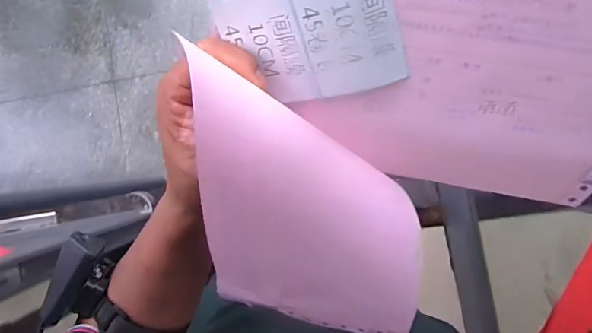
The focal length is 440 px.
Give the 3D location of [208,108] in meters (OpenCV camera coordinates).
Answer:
(-0.044, -0.029, 0.215)

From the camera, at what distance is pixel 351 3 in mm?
225

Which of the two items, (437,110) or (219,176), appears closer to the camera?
(219,176)

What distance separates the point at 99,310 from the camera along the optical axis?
13.77 inches

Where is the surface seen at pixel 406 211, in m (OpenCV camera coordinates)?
(0.068, 0.028, 0.291)

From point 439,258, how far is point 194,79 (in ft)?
4.60

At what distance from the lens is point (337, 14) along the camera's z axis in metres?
0.23

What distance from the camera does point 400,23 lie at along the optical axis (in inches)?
9.10

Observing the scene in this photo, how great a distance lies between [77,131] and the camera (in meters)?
1.46

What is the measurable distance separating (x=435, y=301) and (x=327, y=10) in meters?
1.41

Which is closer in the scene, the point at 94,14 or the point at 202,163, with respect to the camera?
the point at 202,163

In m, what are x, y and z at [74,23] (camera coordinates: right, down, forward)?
(-0.773, -0.499, 1.439)

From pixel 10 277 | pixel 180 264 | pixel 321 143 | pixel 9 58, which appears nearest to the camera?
pixel 321 143

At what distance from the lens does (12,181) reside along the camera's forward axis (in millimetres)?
1419

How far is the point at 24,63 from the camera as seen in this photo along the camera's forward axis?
1435 mm

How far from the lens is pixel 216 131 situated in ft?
0.73

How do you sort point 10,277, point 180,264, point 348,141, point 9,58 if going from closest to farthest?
point 348,141 → point 180,264 → point 10,277 → point 9,58

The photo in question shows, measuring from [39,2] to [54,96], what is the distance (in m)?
0.34

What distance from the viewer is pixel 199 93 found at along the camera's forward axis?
0.693 feet

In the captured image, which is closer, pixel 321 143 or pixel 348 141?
pixel 321 143

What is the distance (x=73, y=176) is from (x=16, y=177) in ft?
0.60

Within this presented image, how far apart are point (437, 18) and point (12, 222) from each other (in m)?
1.65

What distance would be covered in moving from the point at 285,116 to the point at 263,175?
0.04 meters
